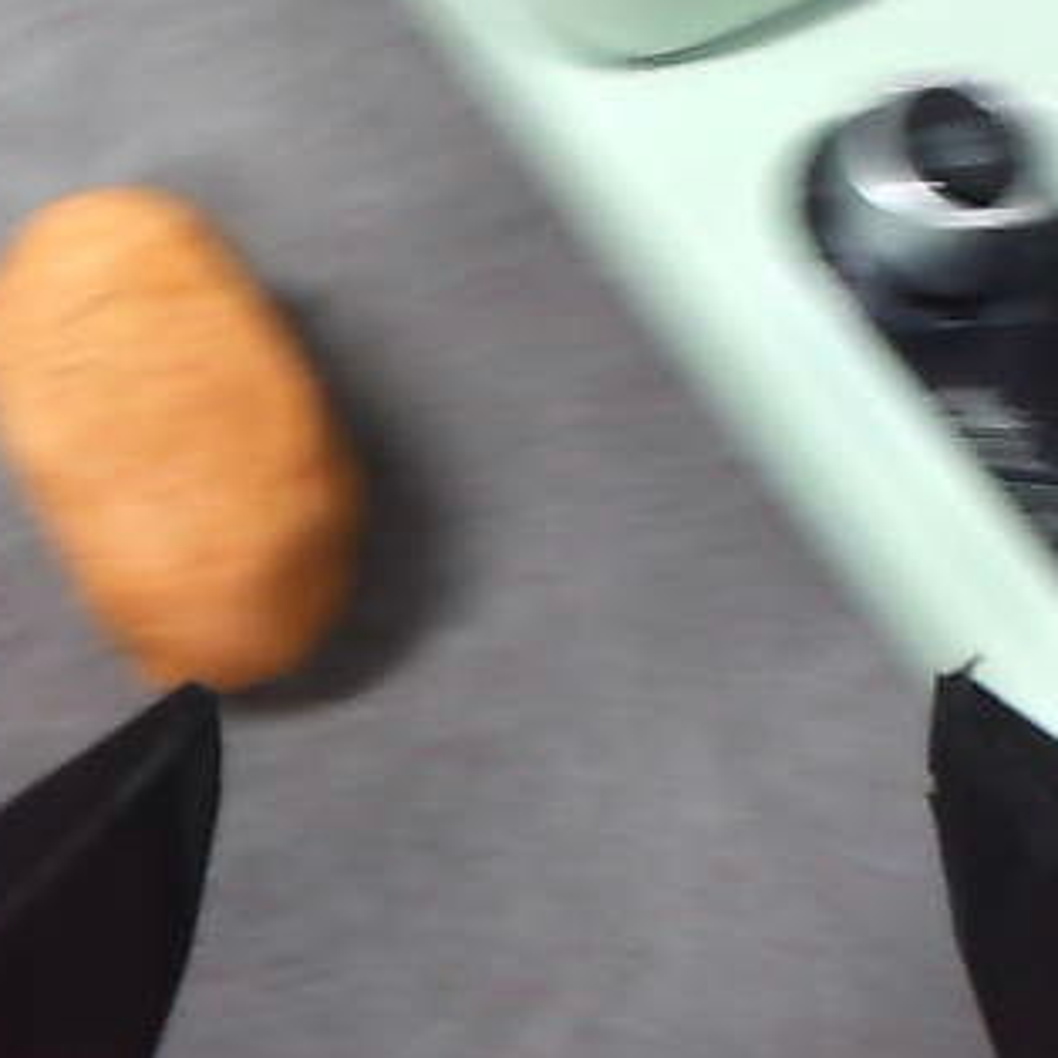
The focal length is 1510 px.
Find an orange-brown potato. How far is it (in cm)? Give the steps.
Position in the image: (163, 429)
Endpoints: (44, 205), (297, 666)
Apparent size = √((297 - 44)² + (666 - 205)²) = 526 px
Actual size ≈ 9.4 cm
Depth = focal length × actual size / apparent size = 1510 × 9.4 / 526 = 27.0 cm
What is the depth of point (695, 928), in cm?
25.5
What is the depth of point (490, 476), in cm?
29.8
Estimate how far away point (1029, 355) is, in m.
0.248
